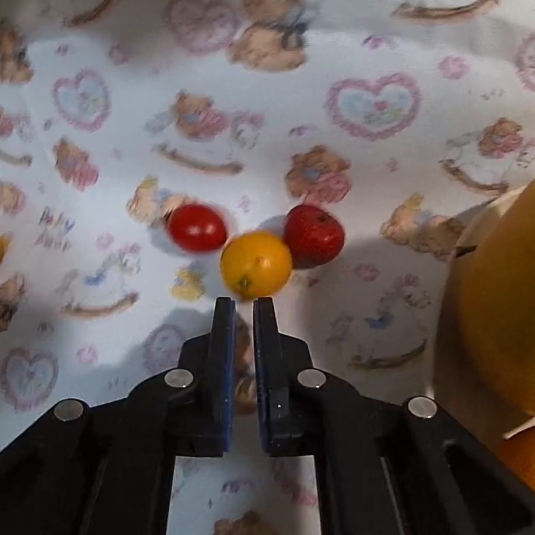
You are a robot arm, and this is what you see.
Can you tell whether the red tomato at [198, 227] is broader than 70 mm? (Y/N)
N
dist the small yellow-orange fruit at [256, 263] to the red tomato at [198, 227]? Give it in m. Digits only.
0.040
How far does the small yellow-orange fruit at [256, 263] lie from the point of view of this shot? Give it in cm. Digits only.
12.9
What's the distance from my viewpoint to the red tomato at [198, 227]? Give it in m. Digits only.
0.158
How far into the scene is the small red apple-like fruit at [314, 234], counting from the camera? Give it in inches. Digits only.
5.5
